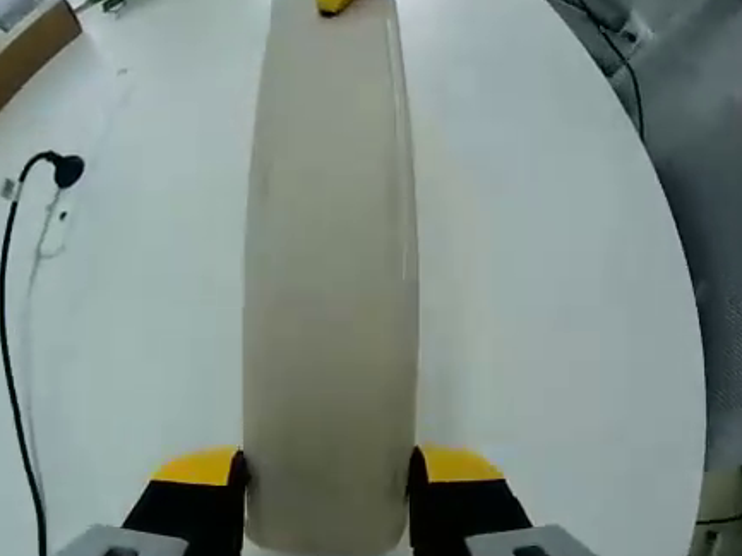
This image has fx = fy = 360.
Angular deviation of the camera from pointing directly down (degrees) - 21°
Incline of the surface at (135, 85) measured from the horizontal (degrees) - 0°
